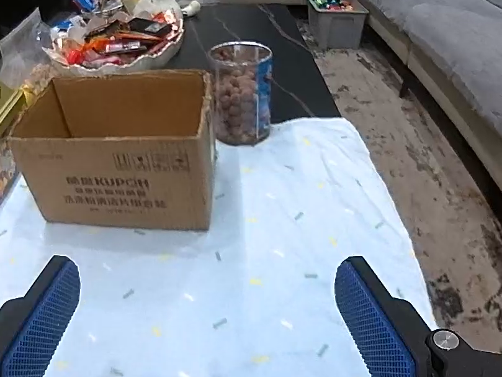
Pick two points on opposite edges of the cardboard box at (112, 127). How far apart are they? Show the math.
True size ≈ 20.7 cm
Opposite edges: (112, 75), (112, 226)
Apparent size = 226 - 75 = 151 px
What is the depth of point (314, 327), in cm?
36.4
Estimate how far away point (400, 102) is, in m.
1.409
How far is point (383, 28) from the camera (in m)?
1.525
